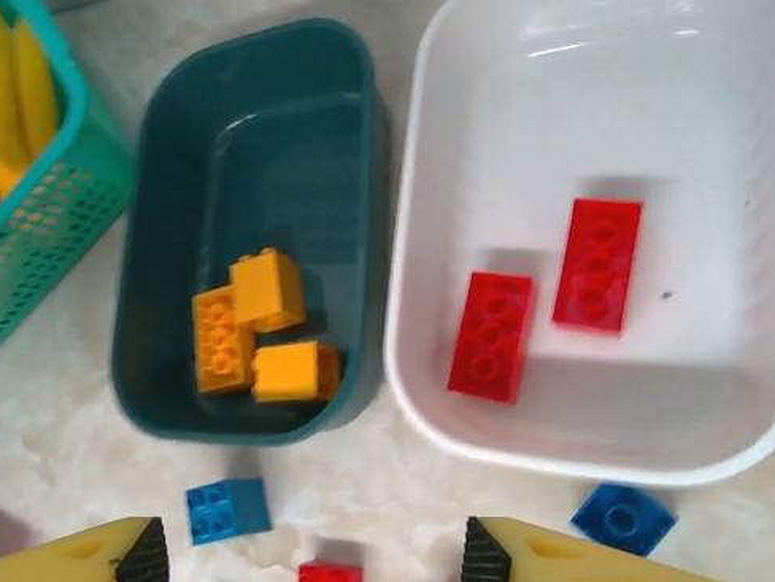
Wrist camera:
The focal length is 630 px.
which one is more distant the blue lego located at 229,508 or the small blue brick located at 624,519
the blue lego

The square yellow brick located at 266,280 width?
4.1 centimeters

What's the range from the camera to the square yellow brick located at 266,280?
37.4 centimeters

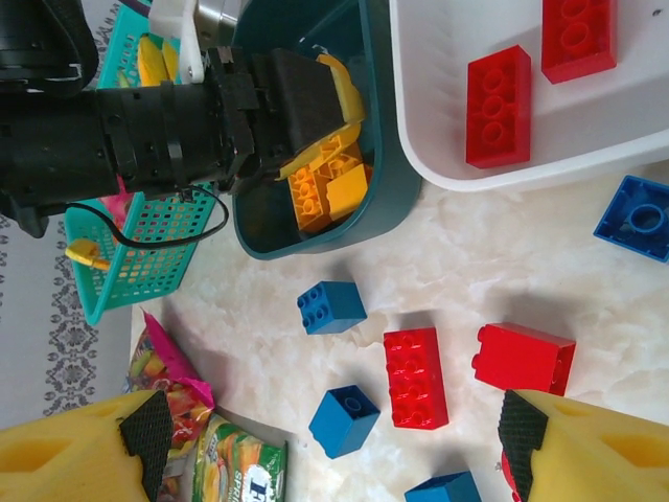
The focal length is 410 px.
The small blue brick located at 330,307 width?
4.8 centimeters

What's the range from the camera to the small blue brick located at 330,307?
30.3 centimeters

